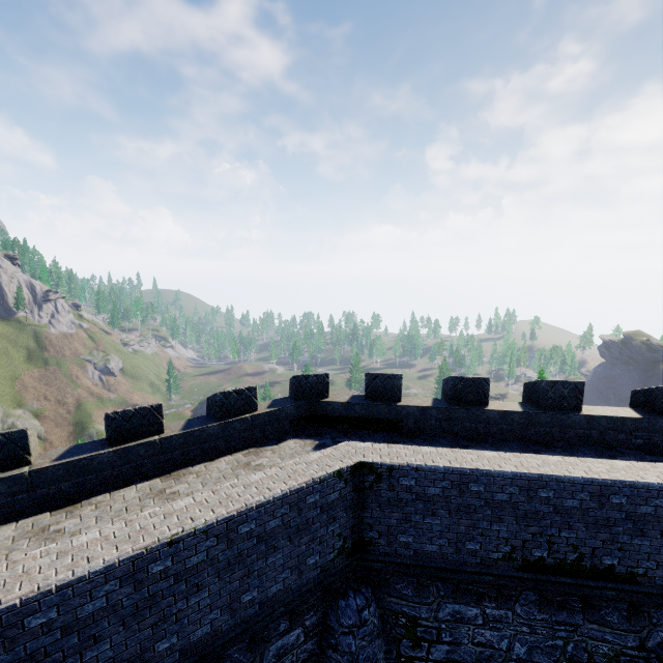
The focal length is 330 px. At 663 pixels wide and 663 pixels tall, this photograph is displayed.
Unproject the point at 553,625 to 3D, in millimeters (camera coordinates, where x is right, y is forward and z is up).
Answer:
(5640, 8414, -7454)

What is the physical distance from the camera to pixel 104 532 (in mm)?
5676

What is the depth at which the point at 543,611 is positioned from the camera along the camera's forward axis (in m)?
8.20

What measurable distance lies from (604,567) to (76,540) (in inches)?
426

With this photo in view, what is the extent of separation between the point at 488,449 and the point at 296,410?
6.51m

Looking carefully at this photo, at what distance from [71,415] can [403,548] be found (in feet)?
298

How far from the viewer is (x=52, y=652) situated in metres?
4.79

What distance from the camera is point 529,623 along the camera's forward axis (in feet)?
27.9

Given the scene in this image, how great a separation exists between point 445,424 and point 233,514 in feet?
26.2

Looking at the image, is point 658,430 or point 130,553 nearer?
point 130,553

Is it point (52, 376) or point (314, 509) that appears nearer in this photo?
point (314, 509)

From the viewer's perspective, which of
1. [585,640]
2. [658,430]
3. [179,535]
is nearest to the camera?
[179,535]

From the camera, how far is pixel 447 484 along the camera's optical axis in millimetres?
7824

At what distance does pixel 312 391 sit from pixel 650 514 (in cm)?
937

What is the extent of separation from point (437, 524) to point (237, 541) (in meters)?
4.70

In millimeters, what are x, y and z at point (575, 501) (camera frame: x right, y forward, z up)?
(5479, 7445, -3827)

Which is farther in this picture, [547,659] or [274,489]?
[547,659]

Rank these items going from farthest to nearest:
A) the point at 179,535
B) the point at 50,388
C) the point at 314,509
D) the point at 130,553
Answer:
the point at 50,388 → the point at 314,509 → the point at 179,535 → the point at 130,553

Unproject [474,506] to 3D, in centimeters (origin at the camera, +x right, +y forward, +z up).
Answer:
(337, 779, -410)

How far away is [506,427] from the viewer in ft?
37.3

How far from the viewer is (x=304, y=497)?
23.5 ft

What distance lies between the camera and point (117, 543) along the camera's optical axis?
545 cm

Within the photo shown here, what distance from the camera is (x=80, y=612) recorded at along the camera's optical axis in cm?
494
